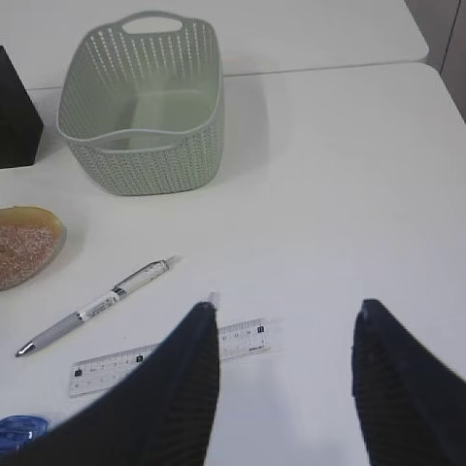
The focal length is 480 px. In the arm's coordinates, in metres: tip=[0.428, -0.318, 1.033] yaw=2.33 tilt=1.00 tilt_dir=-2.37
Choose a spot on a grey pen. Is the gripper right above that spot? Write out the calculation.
Grey pen: at (142, 277)
Spot straight below the gripper: (286, 449)
Offset right in the picture: about -0.127 m
Offset up in the picture: about 0.142 m
Picture right, in the arm's axes = (cos(yaw), sin(yaw)) = (cos(2.33), sin(2.33)) = (-0.688, 0.725)
Picture up, in the arm's axes = (-sin(yaw), cos(yaw)) = (-0.725, -0.688)
Move = offset right * picture right + offset up * picture up = -0.127 * (-0.688, 0.725) + 0.142 * (-0.725, -0.688) = (-0.016, -0.190) m
Target = tip + move = (0.428, -0.318) + (-0.016, -0.190) = (0.412, -0.508) m
Distance to move = sqrt((-0.016)^2 + (-0.190)^2) = 0.191 m
Lined up (within 0.02 m)? 0.191 >= 0.02, so no
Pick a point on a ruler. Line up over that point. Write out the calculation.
Ruler: at (243, 339)
Spot straight below the gripper: (286, 449)
Offset right in the picture: about -0.034 m
Offset up in the picture: about 0.080 m
Picture right, in the arm's axes = (cos(yaw), sin(yaw)) = (cos(2.33), sin(2.33)) = (-0.688, 0.725)
Picture up, in the arm's axes = (-sin(yaw), cos(yaw)) = (-0.725, -0.688)
Move = offset right * picture right + offset up * picture up = -0.034 * (-0.688, 0.725) + 0.080 * (-0.725, -0.688) = (-0.035, -0.080) m
Target = tip + move = (0.428, -0.318) + (-0.035, -0.080) = (0.393, -0.398) m
Distance to move = sqrt((-0.035)^2 + (-0.080)^2) = 0.087 m
Lined up already (within 0.02 m)? 0.087 >= 0.02, so no
